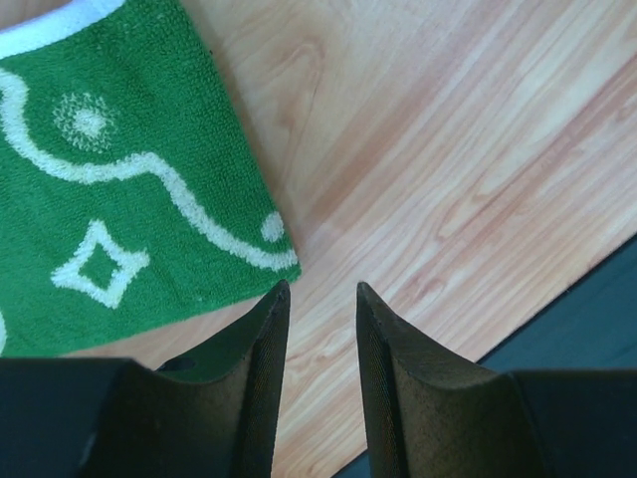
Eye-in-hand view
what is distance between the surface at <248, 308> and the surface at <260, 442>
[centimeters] 11.3 cm
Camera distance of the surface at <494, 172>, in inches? 6.4 in
